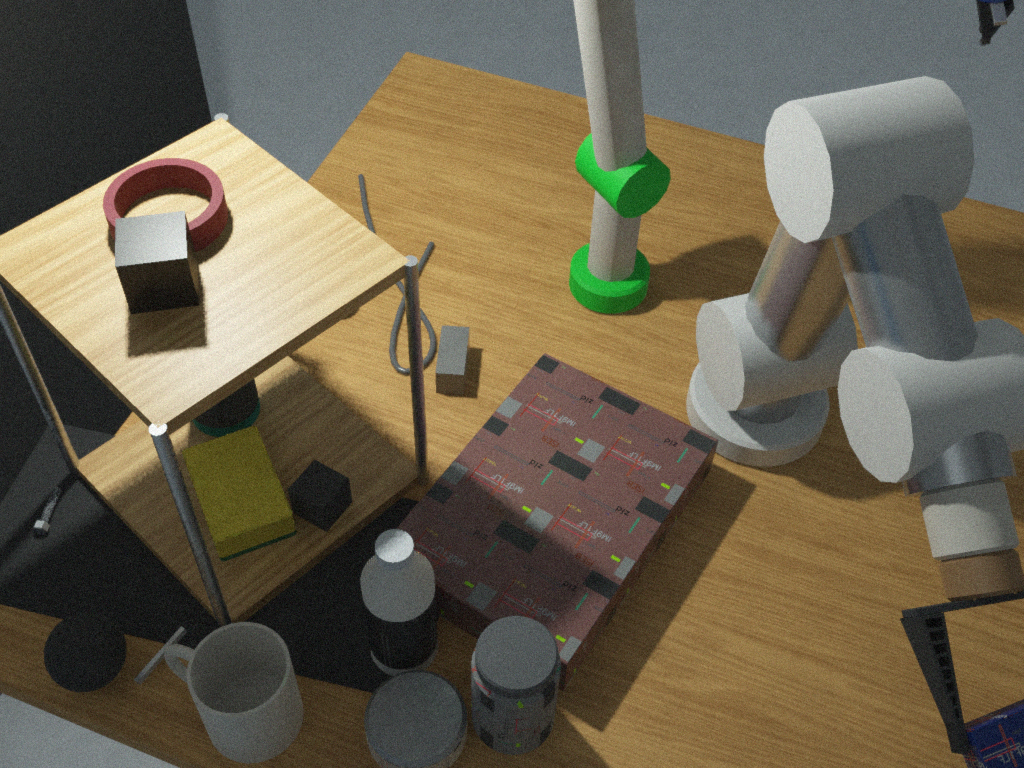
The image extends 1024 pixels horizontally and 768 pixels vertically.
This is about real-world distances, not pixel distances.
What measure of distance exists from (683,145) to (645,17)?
1.60 metres

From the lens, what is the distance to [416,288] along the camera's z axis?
37.34 inches

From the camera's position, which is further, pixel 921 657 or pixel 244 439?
pixel 244 439

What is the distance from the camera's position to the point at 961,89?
2.82 m

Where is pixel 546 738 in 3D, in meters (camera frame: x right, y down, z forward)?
(0.029, 0.299, 0.997)

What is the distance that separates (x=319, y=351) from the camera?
1.27 m

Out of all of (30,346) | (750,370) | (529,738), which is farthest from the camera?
(30,346)

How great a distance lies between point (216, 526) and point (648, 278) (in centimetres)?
54.1

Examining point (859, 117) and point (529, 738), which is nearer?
point (859, 117)

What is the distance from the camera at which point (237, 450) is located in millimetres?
1122

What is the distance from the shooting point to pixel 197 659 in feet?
3.12

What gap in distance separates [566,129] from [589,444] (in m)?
0.54

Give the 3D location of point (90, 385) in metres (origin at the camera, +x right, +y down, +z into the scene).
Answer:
(-0.634, 0.002, 1.780)

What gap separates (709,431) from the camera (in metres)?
1.18

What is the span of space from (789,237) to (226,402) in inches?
21.52

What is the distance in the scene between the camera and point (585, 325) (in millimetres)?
1304

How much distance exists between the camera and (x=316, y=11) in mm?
2957
